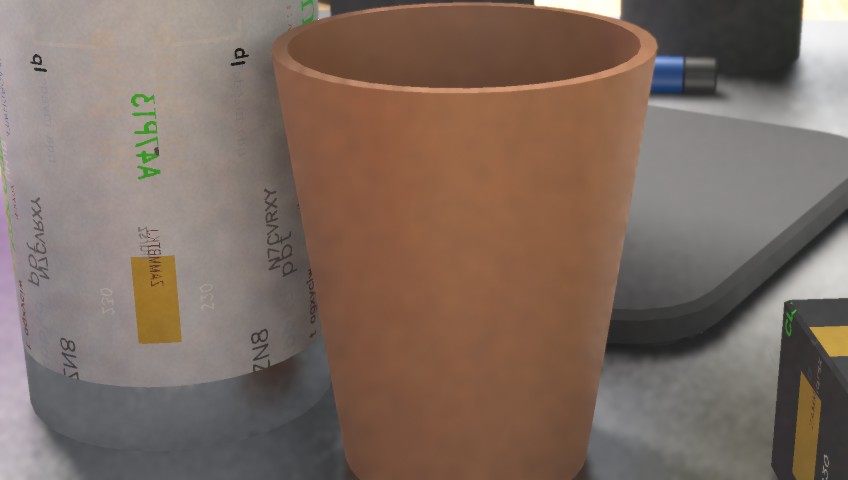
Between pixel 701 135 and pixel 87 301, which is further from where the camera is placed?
pixel 701 135

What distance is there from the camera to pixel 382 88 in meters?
0.242

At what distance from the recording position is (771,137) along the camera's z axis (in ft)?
1.537

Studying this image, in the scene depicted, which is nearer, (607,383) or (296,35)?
(296,35)

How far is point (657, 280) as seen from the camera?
1.177 feet

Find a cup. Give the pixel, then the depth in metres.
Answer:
[465, 225], 0.250 metres

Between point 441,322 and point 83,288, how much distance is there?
0.258ft

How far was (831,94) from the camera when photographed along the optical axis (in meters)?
0.552

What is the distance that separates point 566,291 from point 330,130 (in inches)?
2.04

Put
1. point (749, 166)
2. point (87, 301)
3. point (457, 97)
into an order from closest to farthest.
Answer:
point (457, 97)
point (87, 301)
point (749, 166)

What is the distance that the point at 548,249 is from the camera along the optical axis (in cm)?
25.6

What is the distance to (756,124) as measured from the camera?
0.482 meters

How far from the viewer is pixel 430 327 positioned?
0.855ft

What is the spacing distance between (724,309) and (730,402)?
0.042m

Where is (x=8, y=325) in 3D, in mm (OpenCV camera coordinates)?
(-104, 21, 364)

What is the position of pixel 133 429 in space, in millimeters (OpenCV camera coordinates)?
(-60, 39, 301)

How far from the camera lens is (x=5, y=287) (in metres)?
0.387

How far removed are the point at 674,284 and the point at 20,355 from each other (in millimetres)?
159
